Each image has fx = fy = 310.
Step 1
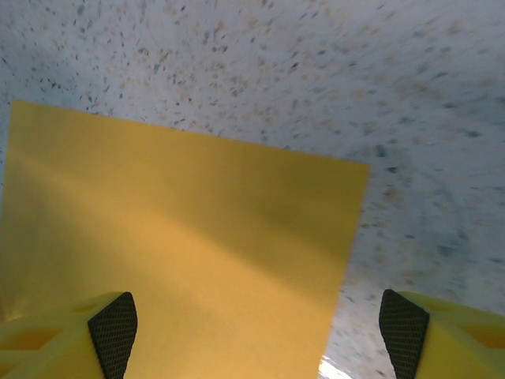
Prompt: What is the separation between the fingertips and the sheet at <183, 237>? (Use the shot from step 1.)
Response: ~5.7 cm

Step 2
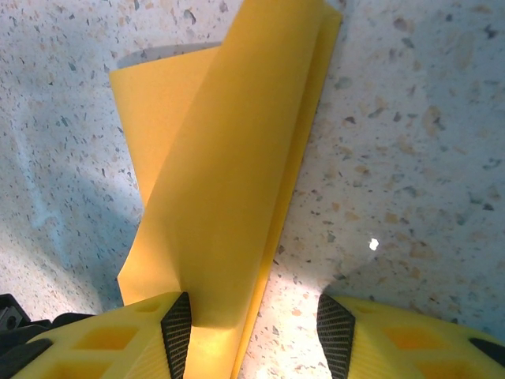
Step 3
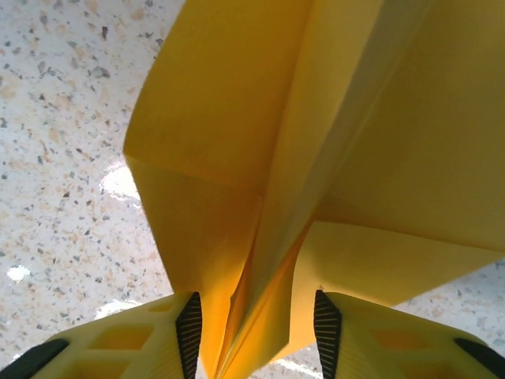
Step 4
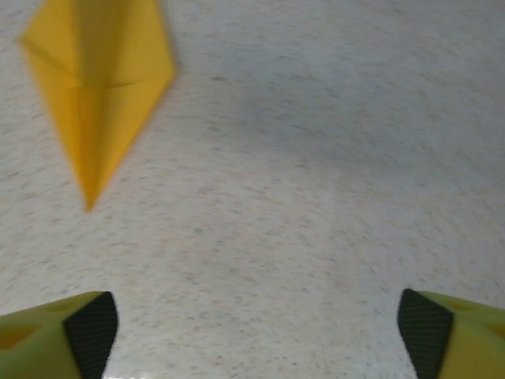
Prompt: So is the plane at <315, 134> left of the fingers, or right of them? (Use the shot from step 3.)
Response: Right

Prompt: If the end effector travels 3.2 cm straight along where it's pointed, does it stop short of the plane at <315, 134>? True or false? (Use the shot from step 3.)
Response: False

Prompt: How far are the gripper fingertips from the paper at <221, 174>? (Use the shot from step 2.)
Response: ~4.2 cm

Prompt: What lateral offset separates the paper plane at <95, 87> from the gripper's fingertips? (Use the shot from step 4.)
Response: Left 12.9 cm

